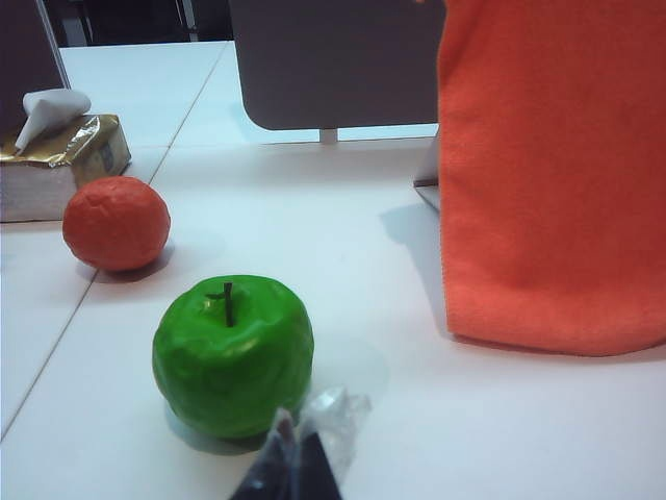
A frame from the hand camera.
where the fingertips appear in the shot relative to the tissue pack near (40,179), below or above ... Below.
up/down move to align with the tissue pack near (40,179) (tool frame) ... 6.9cm down.
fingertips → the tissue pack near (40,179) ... 42.9cm.
